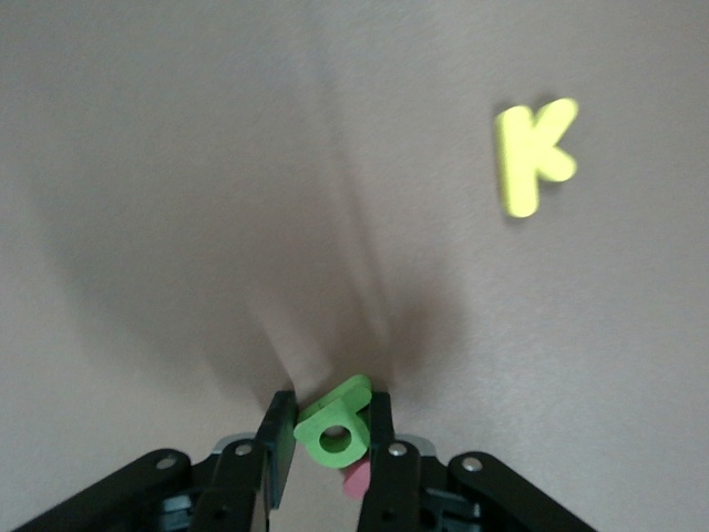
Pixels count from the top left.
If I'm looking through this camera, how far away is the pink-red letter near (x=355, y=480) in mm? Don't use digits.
One hundred fifty-three millimetres
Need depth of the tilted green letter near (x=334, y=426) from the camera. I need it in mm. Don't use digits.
One hundred fifty-six millimetres
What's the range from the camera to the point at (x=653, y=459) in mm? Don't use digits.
One hundred fifty-five millimetres
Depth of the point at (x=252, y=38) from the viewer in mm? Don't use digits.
One hundred thirty-two millimetres
